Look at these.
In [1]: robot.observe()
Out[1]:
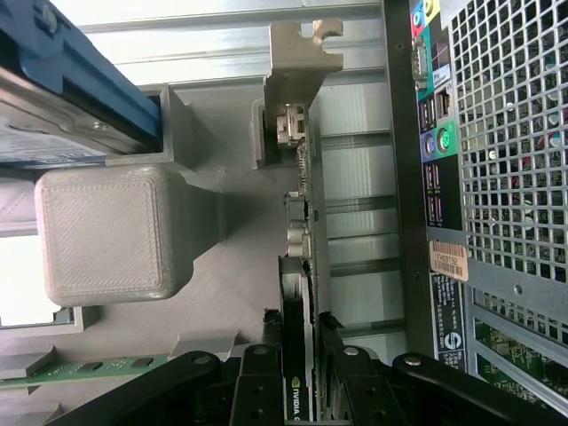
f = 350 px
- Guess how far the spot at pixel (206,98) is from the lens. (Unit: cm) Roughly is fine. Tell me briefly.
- Depth: 21 cm.
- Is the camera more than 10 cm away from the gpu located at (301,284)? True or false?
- True
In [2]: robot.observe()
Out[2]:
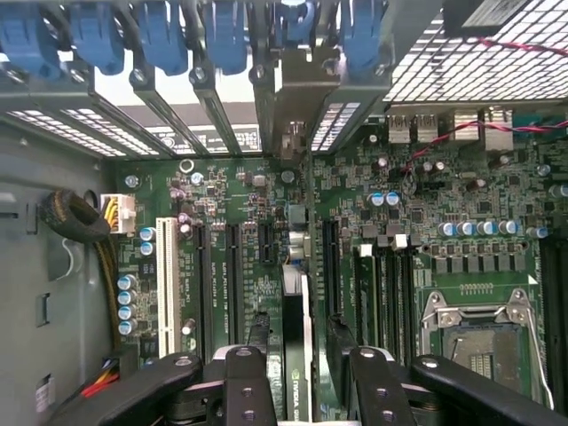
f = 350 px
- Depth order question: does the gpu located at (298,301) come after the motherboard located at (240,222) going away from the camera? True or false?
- False
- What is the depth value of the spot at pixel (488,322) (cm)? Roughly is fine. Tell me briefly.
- Roughly 22 cm from the viewpoint.
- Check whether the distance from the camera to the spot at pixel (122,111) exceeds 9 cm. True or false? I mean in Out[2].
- True
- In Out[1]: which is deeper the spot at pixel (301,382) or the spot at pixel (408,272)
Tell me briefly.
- The spot at pixel (408,272) is the farther one.
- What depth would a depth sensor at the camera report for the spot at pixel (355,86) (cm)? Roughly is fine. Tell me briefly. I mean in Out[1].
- 22 cm.
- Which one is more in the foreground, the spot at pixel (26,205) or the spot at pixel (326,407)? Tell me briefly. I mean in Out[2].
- The spot at pixel (26,205), I think.
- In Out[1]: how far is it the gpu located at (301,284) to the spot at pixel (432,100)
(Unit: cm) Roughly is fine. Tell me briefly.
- They're about 12 cm apart.
